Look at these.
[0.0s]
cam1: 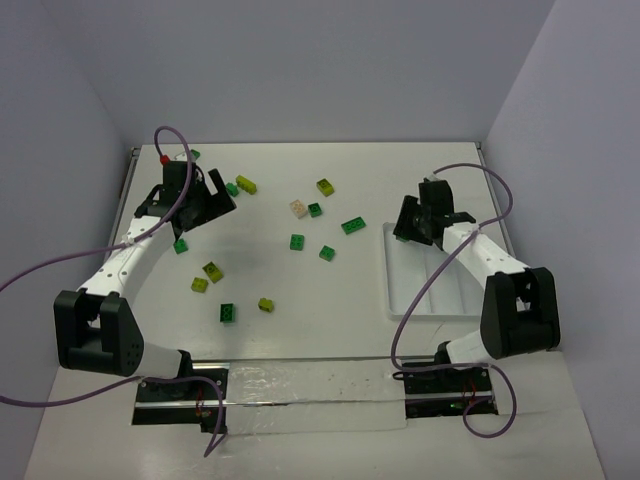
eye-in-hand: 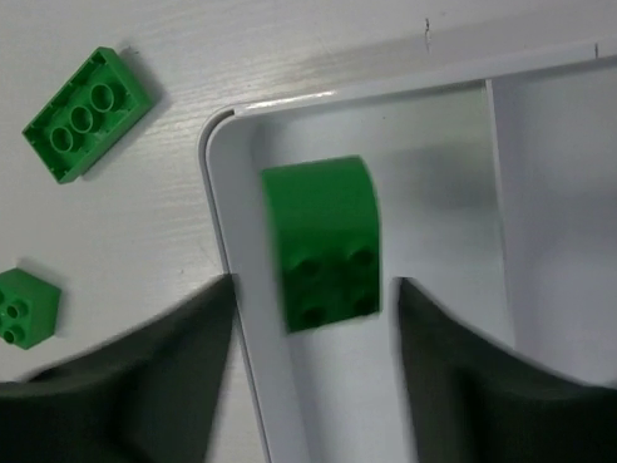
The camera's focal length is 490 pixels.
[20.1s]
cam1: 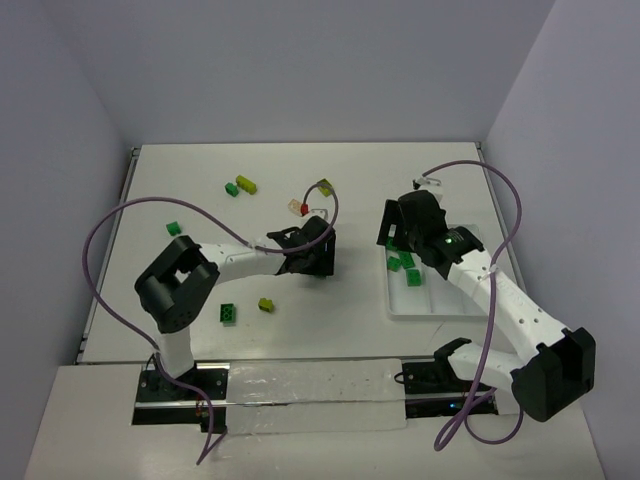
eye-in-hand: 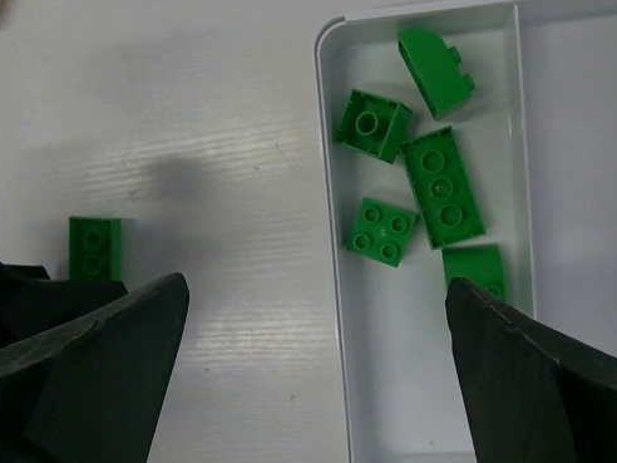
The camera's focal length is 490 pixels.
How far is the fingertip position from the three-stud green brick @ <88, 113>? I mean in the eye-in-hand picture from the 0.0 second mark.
6.1 inches
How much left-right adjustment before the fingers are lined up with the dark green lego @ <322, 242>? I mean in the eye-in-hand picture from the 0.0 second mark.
right by 0.1 inches
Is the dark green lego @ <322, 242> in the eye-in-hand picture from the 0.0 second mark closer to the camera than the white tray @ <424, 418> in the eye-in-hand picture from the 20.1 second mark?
yep
